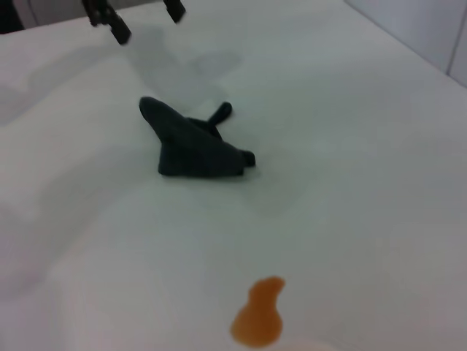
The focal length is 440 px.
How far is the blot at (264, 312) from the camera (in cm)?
35.0
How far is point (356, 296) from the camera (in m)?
0.35
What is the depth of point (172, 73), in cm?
59.9
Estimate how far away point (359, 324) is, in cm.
33.9
